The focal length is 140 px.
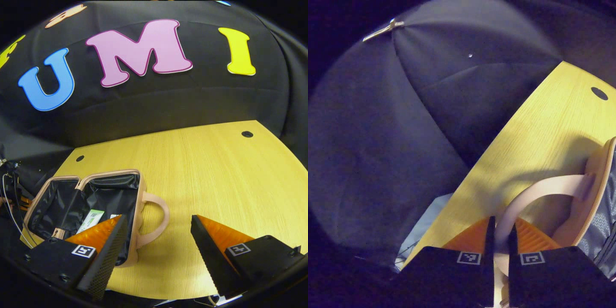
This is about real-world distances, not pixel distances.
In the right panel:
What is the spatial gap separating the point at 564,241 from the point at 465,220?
11.4 centimetres

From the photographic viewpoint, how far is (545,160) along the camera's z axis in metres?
0.155

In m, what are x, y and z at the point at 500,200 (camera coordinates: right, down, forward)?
(0.042, 0.062, 0.148)

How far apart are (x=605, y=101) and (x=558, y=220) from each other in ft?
1.105

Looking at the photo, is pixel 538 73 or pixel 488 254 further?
pixel 538 73

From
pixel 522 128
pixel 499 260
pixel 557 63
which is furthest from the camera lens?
pixel 557 63

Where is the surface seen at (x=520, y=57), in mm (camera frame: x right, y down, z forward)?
(139, -328, 279)

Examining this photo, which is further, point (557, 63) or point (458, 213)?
point (557, 63)

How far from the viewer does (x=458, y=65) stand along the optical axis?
0.288m

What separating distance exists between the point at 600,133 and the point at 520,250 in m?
0.250

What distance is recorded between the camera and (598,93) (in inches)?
7.08

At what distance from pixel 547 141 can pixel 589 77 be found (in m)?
0.334

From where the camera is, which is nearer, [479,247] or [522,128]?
[479,247]

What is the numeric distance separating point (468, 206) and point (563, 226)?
11.4cm

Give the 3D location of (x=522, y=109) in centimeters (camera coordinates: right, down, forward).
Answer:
(9.4, -8.4, 19.5)

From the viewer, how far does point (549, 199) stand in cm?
12.6

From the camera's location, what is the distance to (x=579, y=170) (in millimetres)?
135

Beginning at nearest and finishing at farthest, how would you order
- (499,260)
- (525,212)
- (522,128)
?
(499,260) → (525,212) → (522,128)

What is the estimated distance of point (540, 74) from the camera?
1.009ft

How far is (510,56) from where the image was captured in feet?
0.920

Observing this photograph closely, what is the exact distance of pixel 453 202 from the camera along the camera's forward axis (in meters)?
0.159

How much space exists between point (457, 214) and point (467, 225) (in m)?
0.019

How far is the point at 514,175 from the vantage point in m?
0.156
